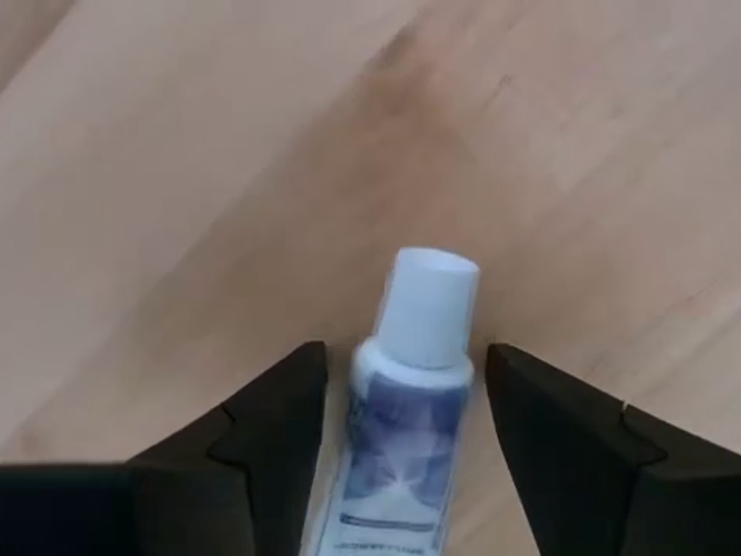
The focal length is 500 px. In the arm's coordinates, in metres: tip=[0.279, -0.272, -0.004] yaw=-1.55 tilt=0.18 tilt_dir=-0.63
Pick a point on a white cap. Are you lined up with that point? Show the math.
White cap: pixel (425, 301)
Where the gripper would land: (409, 369)
Error right in the image ≈ 0.002 m
Error up in the image ≈ 0.016 m
Image right, in the arm's axes = (cos(yaw), sin(yaw)) = (cos(-1.55), sin(-1.55)) = (0.021, -1.000)
Image up, in the arm's axes = (-sin(yaw), cos(yaw)) = (1.000, 0.021)
Move = error right × image right + error up × image up = 0.002 × (0.021, -1.000) + 0.016 × (1.000, 0.021) = (0.016, -0.002) m
Target = tip + move = (0.279, -0.272) + (0.016, -0.002) = (0.295, -0.274) m
Length of the move = √(0.016² + (-0.002)²) = 0.016 m
Lined up (within 0.02 m)? 0.016 < 0.02, so yes
